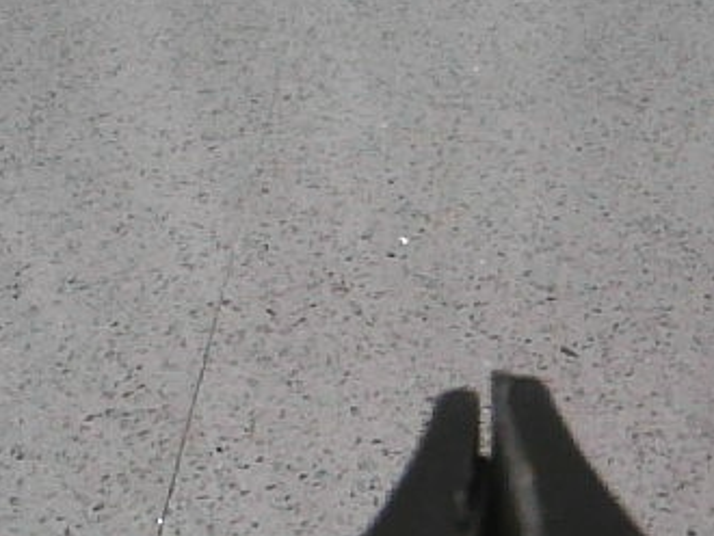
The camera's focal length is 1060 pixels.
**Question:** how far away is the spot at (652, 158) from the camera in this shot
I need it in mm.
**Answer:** Somewhere near 428 millimetres.

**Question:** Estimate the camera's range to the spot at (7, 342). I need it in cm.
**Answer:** 38.6 centimetres from the camera.

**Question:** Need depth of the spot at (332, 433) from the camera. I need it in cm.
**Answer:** I'd estimate 34.6 centimetres.

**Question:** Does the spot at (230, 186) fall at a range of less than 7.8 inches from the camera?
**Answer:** no

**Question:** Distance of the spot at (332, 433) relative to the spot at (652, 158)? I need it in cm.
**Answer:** Just about 18.1 centimetres.

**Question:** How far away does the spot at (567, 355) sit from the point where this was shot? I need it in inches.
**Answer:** It's roughly 14.1 inches from the lens.

